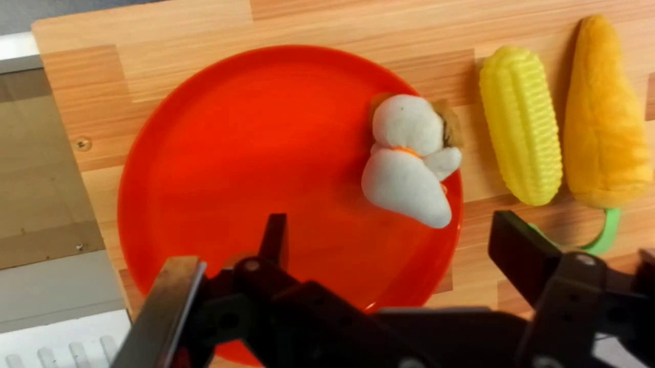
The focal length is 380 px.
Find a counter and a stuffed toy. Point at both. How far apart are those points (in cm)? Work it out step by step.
Counter: at (169, 45), depth ≈ 19.8 cm
Stuffed toy: at (399, 176), depth ≈ 19.2 cm
Offset in the image plane ≈ 13.9 cm
Depth offset = 19.8 - 19.2 = 0.6 cm
Total distance = √(offset in the image plane² + depth offset²) = √(13.9² + 0.6²) = 13.9 cm
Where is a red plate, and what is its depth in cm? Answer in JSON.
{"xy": [245, 159], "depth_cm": 21.2}
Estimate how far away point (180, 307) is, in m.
0.09
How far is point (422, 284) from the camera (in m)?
0.24
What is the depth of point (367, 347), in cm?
7.2
